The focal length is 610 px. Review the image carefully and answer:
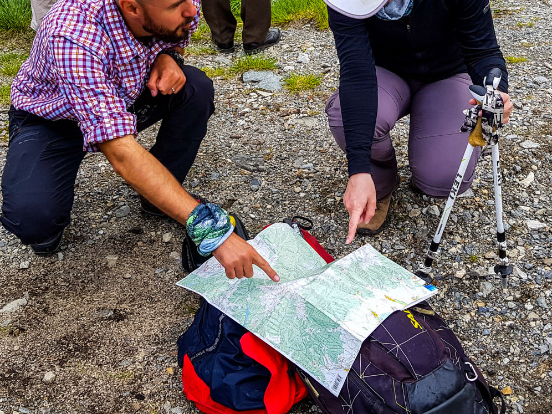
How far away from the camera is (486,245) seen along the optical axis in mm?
3564

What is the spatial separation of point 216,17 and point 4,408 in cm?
411

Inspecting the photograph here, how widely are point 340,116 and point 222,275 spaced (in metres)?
1.23

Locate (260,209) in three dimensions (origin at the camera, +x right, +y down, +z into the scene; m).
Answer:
(-0.10, 0.02, 4.05)

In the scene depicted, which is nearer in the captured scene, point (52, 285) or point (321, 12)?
point (52, 285)

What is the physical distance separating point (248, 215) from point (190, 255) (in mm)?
641

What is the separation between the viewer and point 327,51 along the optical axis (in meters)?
6.03

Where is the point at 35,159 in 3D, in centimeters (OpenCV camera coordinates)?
(-130, -26, 344)

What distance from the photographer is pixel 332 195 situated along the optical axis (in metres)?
4.10

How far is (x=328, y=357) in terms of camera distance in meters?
2.49

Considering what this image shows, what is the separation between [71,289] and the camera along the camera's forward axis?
11.6ft

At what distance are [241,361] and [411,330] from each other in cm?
75

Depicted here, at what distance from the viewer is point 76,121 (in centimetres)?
353

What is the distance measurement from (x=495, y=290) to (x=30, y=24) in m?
5.71

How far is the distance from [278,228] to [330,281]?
1.78 feet

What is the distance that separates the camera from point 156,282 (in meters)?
3.54

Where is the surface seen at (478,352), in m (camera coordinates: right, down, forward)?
(1.01, 0.73, 2.96)

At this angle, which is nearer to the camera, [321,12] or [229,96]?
[229,96]

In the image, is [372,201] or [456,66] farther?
[456,66]

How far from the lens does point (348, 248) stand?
12.1 feet

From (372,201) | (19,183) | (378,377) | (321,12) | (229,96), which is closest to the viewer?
(378,377)

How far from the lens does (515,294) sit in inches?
127

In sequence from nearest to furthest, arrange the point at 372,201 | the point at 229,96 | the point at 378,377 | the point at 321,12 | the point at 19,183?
the point at 378,377
the point at 372,201
the point at 19,183
the point at 229,96
the point at 321,12
